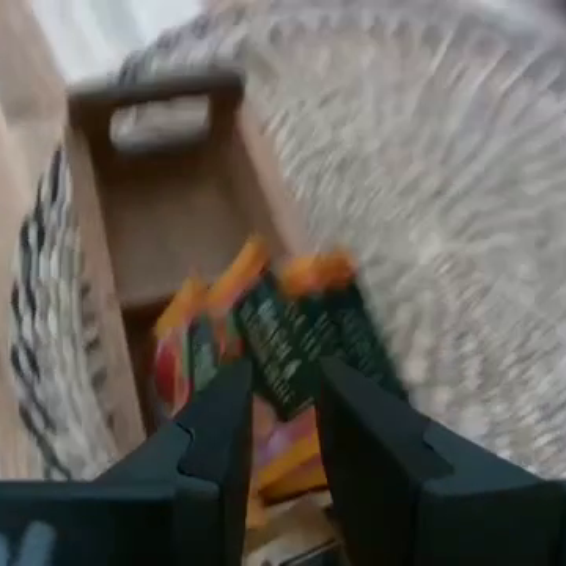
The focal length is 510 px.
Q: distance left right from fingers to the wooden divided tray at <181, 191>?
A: Just about 3.5 centimeters to the left.
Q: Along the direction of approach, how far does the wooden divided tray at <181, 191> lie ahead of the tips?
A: Close to 14.1 centimeters.
